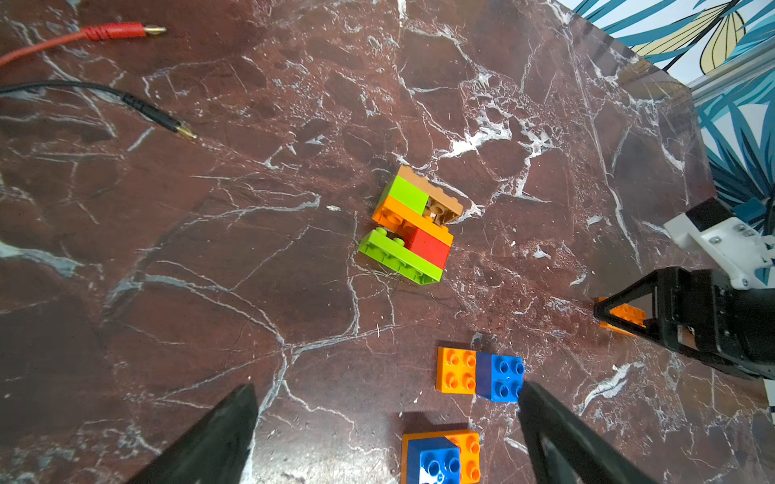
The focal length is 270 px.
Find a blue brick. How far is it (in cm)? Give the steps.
Position in the image: (499, 370)
Endpoints: (476, 375), (523, 379)
Size in the image = √((523 - 476)² + (379 - 375)²) = 47 px
True size ≈ 3.8 cm
Distance = focal length × true size / size in the image = 270 × 3.8 / 47 = 21.8 cm
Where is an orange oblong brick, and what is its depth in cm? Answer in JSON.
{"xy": [394, 215], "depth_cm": 21.9}
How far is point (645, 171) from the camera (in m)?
0.421
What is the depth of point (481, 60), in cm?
33.1
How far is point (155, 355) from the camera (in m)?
0.162
